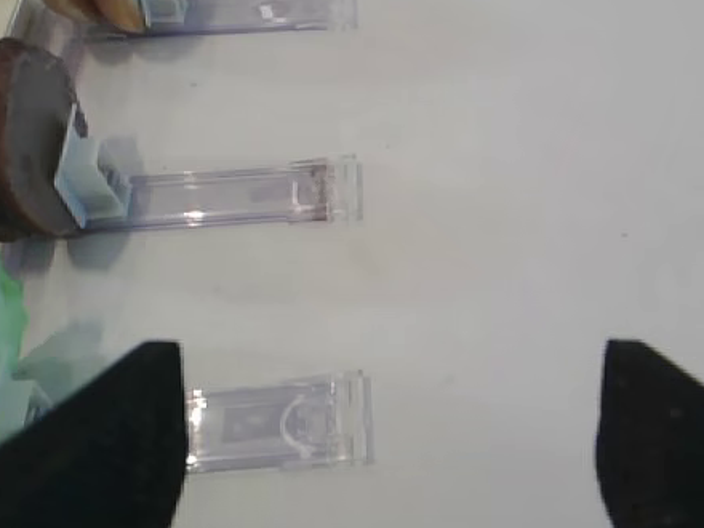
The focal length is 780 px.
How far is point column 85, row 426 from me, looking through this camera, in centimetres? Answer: Estimated at 9.3 cm.
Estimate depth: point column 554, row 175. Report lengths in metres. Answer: Estimated at 0.399 m.
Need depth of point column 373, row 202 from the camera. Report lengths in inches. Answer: Roughly 15.7 in.
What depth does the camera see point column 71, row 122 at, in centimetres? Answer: It's 38.0 cm away.
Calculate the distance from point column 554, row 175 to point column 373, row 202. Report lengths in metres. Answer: 0.095 m
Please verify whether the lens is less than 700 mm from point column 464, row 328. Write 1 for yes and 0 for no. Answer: 1
